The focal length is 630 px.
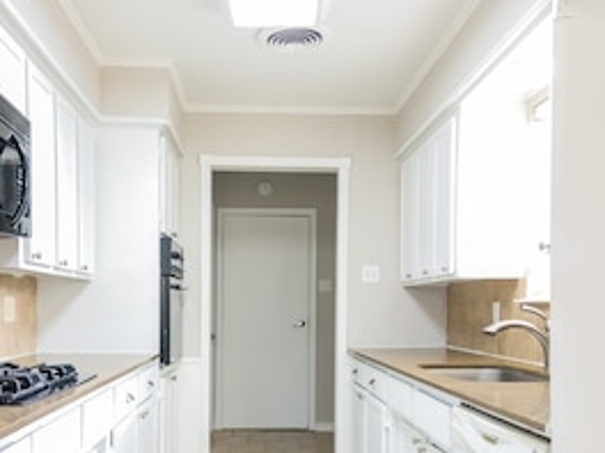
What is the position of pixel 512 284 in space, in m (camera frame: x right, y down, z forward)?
(1.04, 0.31, 3.20)

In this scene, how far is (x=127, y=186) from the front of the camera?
11.4 feet

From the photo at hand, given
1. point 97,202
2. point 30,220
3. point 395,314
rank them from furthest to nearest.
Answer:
point 395,314
point 97,202
point 30,220

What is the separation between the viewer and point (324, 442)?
518 cm

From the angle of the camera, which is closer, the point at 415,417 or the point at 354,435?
the point at 415,417

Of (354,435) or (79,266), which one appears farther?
(354,435)

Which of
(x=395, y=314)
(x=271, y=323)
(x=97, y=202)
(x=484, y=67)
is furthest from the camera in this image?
(x=271, y=323)

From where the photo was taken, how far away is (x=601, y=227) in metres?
1.35

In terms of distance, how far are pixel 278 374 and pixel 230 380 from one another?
0.46 m

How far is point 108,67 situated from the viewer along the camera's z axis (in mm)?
3584

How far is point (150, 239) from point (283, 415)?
2.91 metres

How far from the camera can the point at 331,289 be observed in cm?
590

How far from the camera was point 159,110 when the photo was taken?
356 cm

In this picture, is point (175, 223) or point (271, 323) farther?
point (271, 323)

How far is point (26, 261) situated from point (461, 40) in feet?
7.17

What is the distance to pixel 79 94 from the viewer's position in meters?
3.09

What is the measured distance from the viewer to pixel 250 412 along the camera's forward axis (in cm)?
567

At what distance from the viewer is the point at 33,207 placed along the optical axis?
94.9 inches

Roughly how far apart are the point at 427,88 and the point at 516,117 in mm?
680

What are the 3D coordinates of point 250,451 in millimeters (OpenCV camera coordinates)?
(-412, 1800, 4760)

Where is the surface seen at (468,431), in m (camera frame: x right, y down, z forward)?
(0.49, 0.62, 1.83)

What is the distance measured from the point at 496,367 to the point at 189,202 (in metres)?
2.23

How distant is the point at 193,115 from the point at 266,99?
0.51 m
